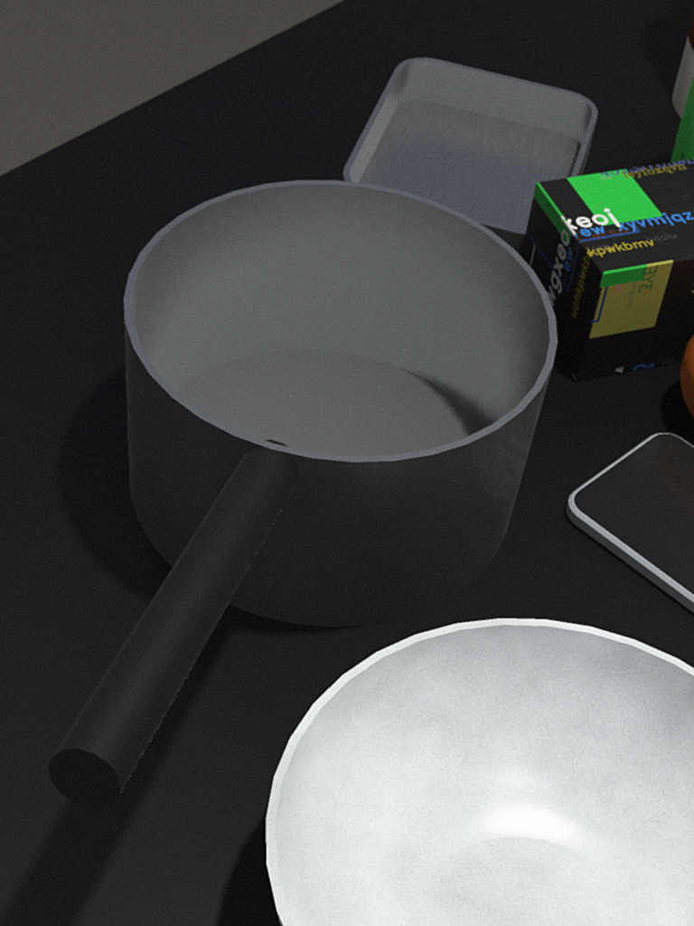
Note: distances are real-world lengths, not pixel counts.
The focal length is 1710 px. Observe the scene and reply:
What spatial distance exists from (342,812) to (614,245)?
304mm

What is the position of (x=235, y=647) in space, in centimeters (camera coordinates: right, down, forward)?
(-4.3, 7.2, 66.5)

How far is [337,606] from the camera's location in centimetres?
66.8

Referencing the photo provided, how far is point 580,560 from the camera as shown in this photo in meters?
0.715

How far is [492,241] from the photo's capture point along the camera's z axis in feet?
2.332

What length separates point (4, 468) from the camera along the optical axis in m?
0.721

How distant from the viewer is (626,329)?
2.565 feet

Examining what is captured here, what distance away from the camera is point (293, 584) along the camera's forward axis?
65.9cm

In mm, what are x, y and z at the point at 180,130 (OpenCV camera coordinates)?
(-89, -177, 909)

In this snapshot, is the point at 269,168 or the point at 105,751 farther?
the point at 269,168

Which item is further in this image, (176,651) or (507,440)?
(507,440)

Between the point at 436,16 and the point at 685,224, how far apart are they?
30.2 centimetres

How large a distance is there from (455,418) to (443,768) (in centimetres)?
19.7

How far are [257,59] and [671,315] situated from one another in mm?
313

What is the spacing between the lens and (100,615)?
670 millimetres

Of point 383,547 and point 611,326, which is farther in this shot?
point 611,326

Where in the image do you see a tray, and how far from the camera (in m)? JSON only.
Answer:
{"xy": [473, 141], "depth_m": 0.923}

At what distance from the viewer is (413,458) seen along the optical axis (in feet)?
2.012
